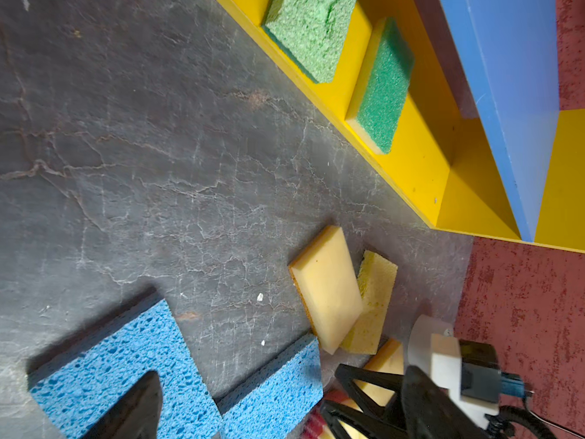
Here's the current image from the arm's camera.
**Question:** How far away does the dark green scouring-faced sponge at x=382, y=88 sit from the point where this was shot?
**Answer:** 310 millimetres

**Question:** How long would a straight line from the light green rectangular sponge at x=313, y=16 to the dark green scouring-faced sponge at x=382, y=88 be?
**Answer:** 116 millimetres

